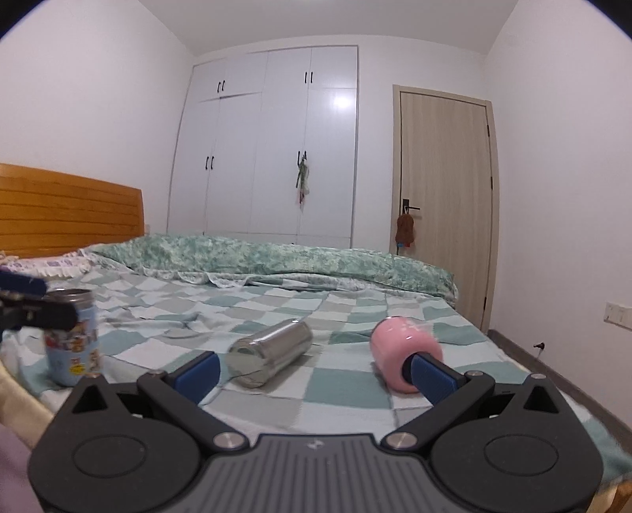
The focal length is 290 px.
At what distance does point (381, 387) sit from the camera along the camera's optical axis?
0.360 meters

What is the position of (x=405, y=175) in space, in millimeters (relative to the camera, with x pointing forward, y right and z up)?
(2203, 718, 886)

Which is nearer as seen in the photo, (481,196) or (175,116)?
(481,196)

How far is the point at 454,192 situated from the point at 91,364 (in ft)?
8.232

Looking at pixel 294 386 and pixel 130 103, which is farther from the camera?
pixel 130 103

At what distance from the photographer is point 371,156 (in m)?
2.224

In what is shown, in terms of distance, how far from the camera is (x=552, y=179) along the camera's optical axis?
4.374 ft

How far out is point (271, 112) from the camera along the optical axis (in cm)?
229.7

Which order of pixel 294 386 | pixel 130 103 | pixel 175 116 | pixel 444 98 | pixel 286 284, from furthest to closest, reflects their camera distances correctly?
pixel 175 116, pixel 444 98, pixel 130 103, pixel 286 284, pixel 294 386

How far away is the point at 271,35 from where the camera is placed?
2.128 metres

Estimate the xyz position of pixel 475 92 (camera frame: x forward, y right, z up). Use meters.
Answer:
(1.999, 1.471, 1.778)

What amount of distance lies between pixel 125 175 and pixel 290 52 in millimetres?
1913

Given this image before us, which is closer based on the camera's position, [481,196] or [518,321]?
[518,321]

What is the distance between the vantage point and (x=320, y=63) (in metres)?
2.175

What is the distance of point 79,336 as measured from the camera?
258 millimetres

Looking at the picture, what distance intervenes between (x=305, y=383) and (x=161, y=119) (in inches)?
112.00

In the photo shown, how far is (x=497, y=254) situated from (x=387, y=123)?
145.2 cm

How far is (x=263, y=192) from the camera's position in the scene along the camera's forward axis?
2.388 meters

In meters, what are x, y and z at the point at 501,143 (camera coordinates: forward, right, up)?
(1.986, 1.617, 1.241)

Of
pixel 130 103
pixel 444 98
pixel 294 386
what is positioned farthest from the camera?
pixel 444 98

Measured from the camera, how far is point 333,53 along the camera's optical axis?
2143 mm

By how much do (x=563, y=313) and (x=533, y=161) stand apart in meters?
1.097

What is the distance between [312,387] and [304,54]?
296.8 cm
